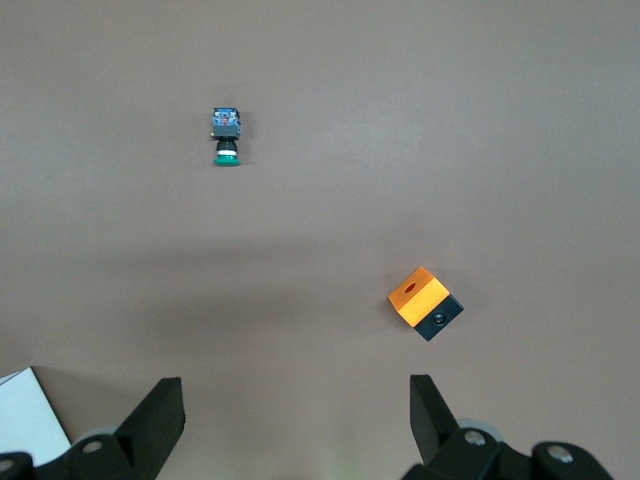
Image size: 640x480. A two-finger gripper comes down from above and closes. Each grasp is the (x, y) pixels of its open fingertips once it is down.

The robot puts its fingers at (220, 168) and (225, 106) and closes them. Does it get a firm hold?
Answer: Yes

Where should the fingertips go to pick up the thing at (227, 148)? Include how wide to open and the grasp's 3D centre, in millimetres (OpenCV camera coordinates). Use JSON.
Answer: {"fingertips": [[208, 137], [247, 139]], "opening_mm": 58, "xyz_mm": [-138, -152, 568]}

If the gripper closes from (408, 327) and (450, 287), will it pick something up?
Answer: Yes

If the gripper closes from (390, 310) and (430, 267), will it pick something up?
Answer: Yes

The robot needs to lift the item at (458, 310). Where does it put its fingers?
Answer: [[403, 324], [448, 283]]

